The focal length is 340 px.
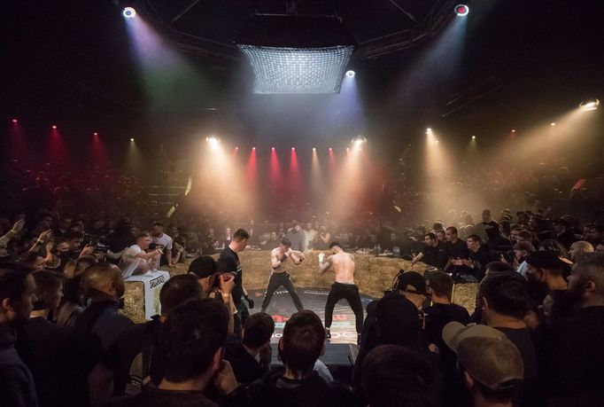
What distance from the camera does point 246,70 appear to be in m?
11.1

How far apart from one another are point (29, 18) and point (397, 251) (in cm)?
1131

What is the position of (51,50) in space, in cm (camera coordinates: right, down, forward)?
(-686, -418, 934)

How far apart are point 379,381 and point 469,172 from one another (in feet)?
56.7

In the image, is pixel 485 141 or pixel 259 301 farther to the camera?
pixel 485 141

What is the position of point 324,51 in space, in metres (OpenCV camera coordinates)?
(0.36, -2.44, 5.49)

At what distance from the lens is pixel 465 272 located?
621 cm

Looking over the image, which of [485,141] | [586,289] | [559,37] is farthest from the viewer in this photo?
[485,141]

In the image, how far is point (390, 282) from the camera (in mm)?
9227

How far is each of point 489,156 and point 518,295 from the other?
1710 centimetres

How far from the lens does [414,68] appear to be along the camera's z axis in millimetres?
10961

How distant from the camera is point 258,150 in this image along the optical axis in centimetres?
1988

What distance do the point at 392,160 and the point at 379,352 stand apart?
60.5ft

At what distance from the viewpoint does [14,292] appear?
5.82ft

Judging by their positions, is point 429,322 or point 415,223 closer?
point 429,322

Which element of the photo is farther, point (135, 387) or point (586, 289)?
point (135, 387)

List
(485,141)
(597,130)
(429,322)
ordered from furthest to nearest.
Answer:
(485,141), (597,130), (429,322)

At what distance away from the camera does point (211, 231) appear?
12258mm

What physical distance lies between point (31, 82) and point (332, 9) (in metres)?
10.2

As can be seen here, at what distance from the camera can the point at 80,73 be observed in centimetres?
1023

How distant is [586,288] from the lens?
2074 millimetres

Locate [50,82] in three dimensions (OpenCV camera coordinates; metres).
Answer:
(-7.78, -3.76, 10.56)

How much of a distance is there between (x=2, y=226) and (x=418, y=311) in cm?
764
